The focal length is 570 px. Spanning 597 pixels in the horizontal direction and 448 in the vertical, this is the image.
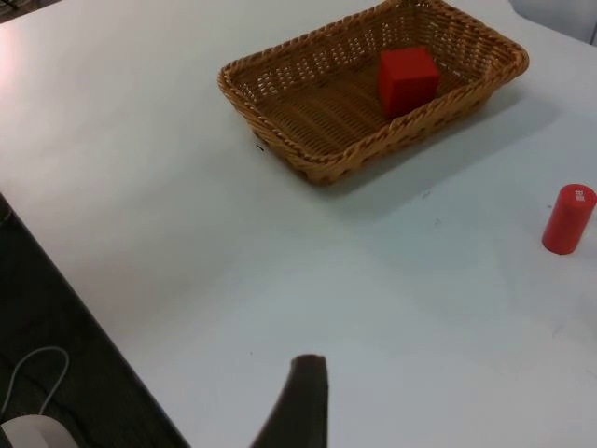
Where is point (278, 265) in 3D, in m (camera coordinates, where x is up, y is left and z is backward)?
(-0.023, 0.017, -0.503)

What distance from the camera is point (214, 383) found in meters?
0.429

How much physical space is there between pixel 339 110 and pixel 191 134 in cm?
16.6

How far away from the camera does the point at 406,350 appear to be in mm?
441

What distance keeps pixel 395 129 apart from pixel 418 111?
0.034 meters

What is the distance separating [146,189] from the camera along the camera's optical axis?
0.577 meters

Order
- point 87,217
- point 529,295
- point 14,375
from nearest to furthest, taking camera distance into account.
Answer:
point 529,295 → point 87,217 → point 14,375

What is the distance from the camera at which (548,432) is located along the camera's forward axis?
15.54 inches

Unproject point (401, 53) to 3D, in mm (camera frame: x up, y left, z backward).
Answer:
(196, -109, -601)

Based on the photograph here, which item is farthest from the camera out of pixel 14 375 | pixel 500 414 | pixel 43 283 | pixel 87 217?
pixel 43 283

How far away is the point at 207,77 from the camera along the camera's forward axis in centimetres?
70.9

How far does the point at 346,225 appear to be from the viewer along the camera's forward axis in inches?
20.97

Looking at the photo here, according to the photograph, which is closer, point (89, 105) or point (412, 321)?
point (412, 321)

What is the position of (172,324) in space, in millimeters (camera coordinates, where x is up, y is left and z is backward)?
(-69, 103, -466)

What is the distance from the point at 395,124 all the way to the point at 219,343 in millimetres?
262

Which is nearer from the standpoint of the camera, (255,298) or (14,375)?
(255,298)

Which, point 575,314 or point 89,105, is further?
point 89,105

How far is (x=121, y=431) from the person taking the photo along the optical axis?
3.907 feet

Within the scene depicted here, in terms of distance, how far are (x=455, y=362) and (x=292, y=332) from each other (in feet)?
0.418

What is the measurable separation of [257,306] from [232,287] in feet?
0.100

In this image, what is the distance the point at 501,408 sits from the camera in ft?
1.336

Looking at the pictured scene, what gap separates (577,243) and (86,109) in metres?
0.544

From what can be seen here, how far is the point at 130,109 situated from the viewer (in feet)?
2.199
